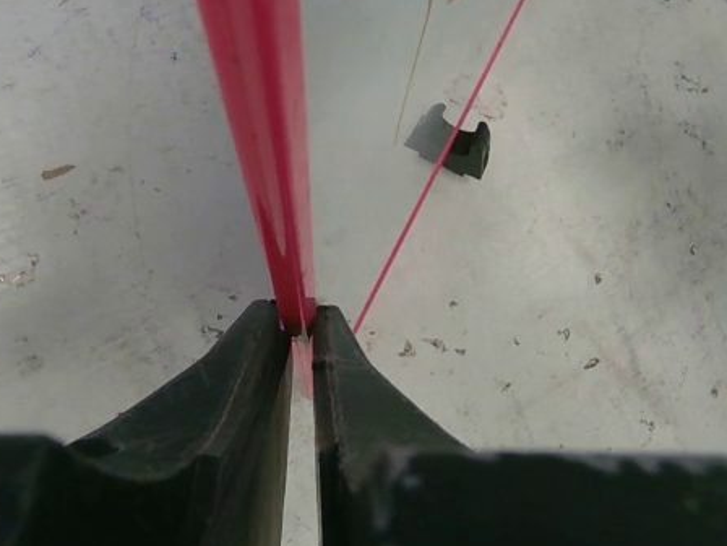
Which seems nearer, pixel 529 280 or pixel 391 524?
pixel 391 524

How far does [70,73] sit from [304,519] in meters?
0.203

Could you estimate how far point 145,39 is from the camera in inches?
10.75

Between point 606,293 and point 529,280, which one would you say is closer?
point 529,280

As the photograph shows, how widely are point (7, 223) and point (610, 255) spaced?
0.298m

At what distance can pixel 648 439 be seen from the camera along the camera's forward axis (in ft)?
1.291

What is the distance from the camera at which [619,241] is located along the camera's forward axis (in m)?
0.391

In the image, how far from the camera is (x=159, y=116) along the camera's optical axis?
10.82 inches

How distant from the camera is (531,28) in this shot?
1.211 ft

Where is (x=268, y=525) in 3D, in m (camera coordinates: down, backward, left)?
(0.043, -0.120, 0.016)

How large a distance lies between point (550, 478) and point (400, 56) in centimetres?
31.7

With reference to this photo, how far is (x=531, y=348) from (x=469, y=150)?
10.6 centimetres

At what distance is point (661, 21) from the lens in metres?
0.416

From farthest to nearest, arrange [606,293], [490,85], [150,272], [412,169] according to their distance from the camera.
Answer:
1. [606,293]
2. [490,85]
3. [412,169]
4. [150,272]

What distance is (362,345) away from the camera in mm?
314

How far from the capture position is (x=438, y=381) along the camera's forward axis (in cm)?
33.2

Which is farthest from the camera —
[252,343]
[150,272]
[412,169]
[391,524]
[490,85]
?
[490,85]

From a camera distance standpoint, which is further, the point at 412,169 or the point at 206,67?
the point at 412,169

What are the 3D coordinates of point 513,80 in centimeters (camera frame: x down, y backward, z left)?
(-9.9, -36.1, -7.7)

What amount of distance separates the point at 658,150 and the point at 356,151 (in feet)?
0.643

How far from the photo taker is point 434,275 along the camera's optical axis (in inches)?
13.12

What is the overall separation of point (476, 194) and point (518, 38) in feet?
0.292

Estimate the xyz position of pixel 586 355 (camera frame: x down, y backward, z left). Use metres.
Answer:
(0.042, -0.376, -0.116)
